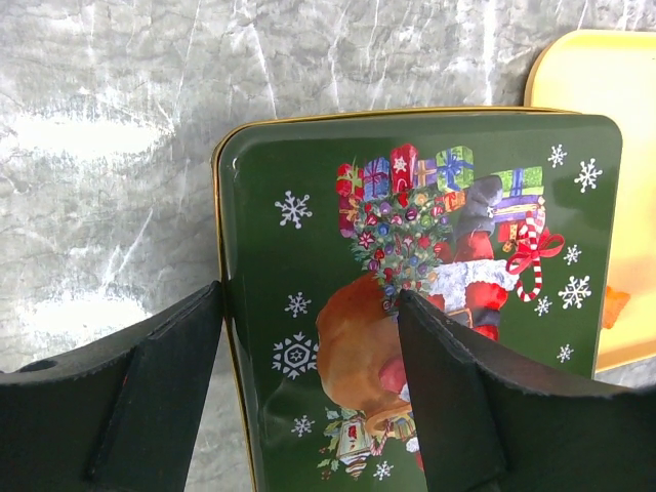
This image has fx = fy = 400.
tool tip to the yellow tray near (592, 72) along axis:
15.5 centimetres
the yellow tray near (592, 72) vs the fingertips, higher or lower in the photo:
higher
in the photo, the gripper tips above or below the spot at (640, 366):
above
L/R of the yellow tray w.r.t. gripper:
right
